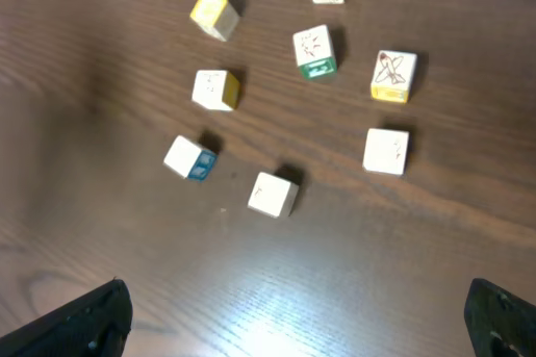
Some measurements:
Query: If y coordinates were measured upward from the bottom edge of the photo, which of the green-printed cube at (312,45) or the blue-printed cube at (189,159) would have the larger y?
Result: the green-printed cube
Query: Suppose the camera faces due south. Is the green-printed cube at (312,45) on the west or east side of the blue-printed cube at (189,159)?
Result: west
Query: To push the whitish block at (386,144) toward the blue-printed cube at (189,159), which side of the whitish block at (386,144) does my hand go on, right or left, from the camera's view?
Result: right
